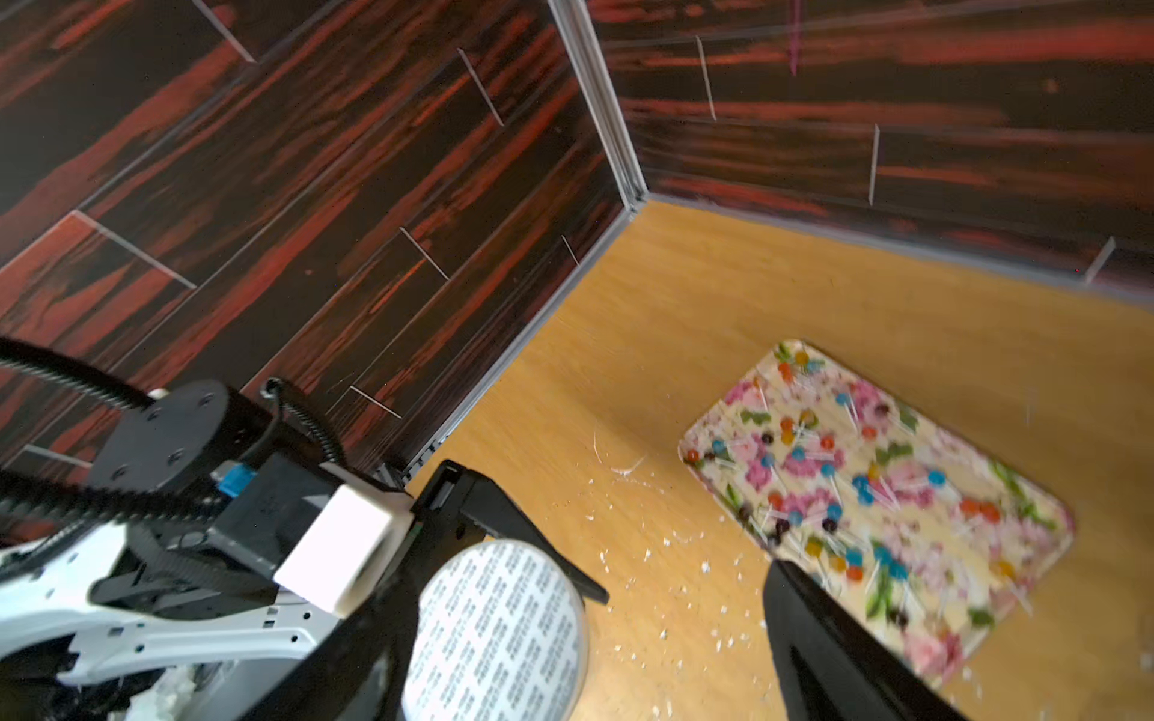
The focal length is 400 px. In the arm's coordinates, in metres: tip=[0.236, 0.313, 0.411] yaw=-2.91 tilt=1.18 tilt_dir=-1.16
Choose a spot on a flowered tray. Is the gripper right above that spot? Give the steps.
Flowered tray: at (927, 536)
Spot straight below the gripper: (758, 679)
Gap right in the picture ≈ 0.178 m
Gap up in the picture ≈ 0.099 m
Picture right, in the arm's axes = (cos(yaw), sin(yaw)) = (cos(-2.91), sin(-2.91)) = (-0.973, -0.230)
Picture up, in the arm's axes = (-sin(yaw), cos(yaw)) = (0.230, -0.973)
Move = gap right × picture right + gap up × picture up = 0.178 × (-0.973, -0.230) + 0.099 × (0.230, -0.973) = (-0.150, -0.137) m
Goal = tip + move = (0.236, 0.313) + (-0.150, -0.137) = (0.086, 0.176) m
Distance to move = √((-0.150)² + (-0.137)²) = 0.203 m
Lined up (within 0.02 m)? 0.203 ≥ 0.02, so no
